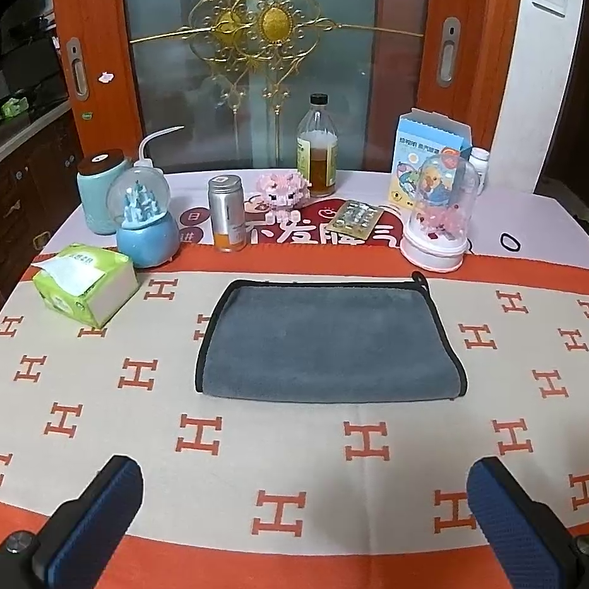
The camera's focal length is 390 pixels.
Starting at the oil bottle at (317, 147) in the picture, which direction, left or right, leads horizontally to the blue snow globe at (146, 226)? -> left
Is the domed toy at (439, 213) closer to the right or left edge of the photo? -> right
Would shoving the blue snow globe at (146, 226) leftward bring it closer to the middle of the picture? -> no
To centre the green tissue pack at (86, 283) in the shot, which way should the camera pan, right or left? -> left
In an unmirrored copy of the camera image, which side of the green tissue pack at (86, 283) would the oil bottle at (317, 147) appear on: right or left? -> right
